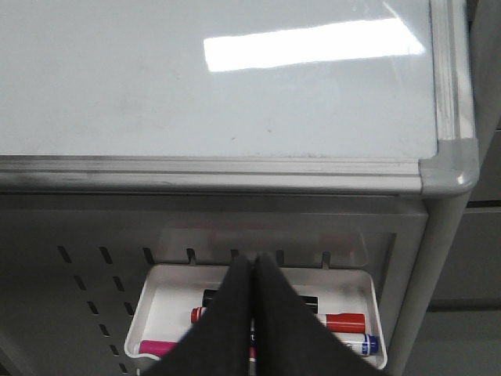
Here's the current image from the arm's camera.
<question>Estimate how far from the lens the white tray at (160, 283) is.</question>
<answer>From where the picture was taken, the white tray at (160, 283) is about 0.359 m away.</answer>
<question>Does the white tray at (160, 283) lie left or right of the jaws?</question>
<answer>With the gripper as reference, the white tray at (160, 283) sits to the left.</answer>
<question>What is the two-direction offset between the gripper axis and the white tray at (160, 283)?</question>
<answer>To line the gripper up with the white tray at (160, 283) in its own frame, it should move 0.084 m left and 0.146 m down.</answer>
